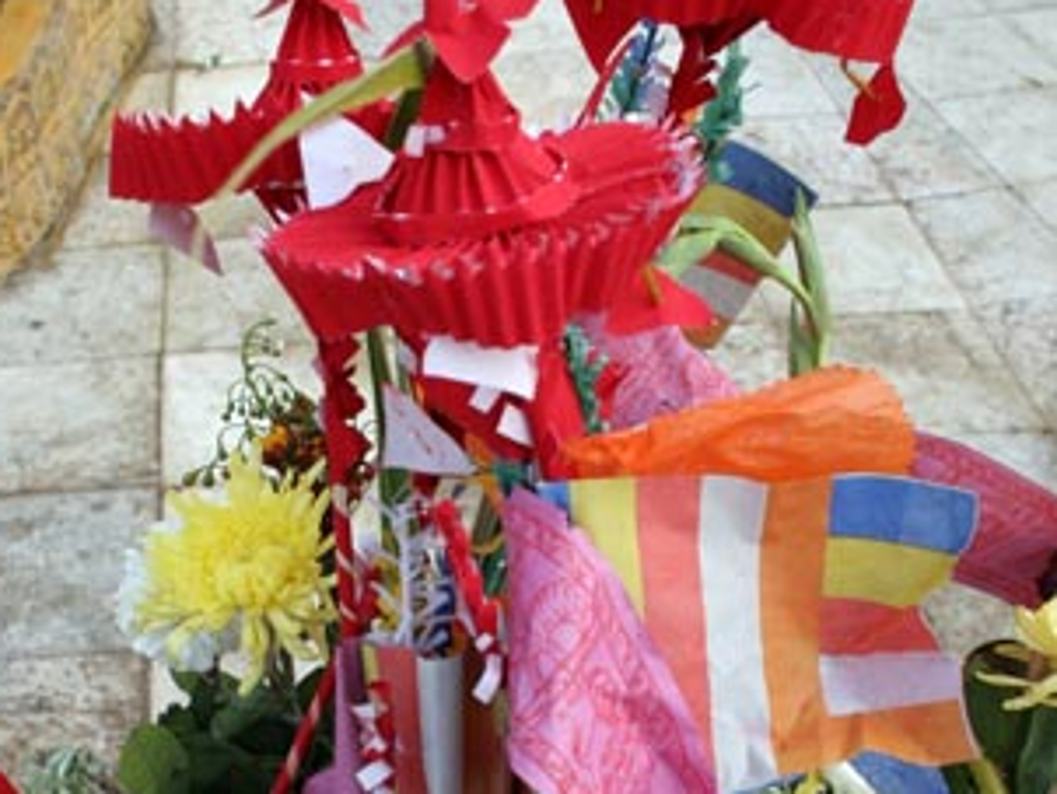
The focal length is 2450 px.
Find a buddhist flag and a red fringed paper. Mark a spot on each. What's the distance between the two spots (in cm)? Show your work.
Buddhist flag: at (792, 610), depth: about 89.7 cm
Red fringed paper: at (484, 187), depth: about 86.2 cm
Difference across the image: about 18.5 cm
Depth difference = 89.7 - 86.2 = 3.5 cm
Straight-line distance = sqrt(difference across the image^2 + depth difference^2) = sqrt(18.5^2 + 3.5^2) = 18.8 cm
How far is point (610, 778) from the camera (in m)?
0.89
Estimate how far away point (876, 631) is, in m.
0.90
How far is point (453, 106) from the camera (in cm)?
85.5
